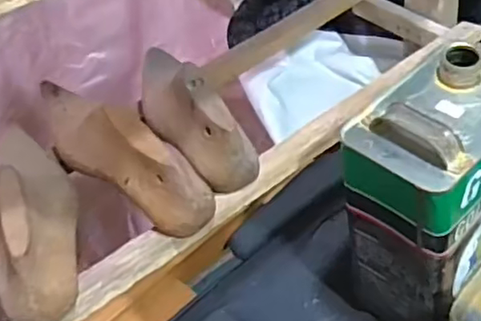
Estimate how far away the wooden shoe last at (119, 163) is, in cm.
53.3
